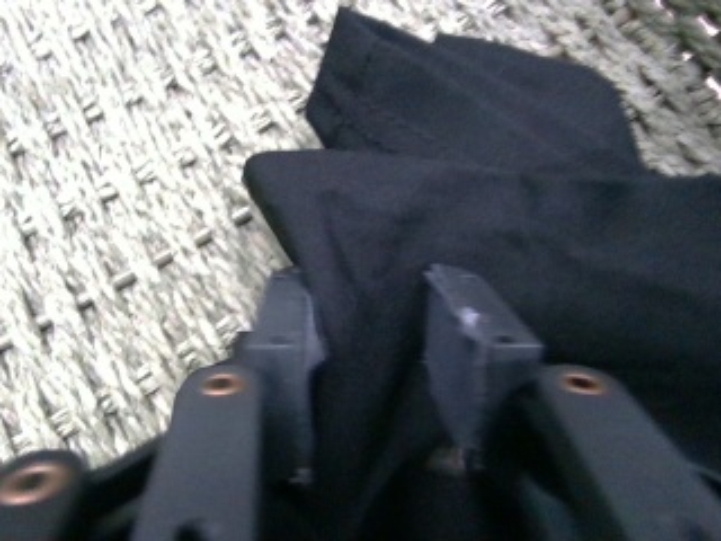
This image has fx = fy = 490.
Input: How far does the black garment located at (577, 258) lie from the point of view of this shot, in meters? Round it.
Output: 0.10 m
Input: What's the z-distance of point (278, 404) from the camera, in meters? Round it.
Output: 0.07 m
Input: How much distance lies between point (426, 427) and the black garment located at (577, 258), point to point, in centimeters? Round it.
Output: 5 cm
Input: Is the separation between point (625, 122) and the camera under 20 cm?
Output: yes
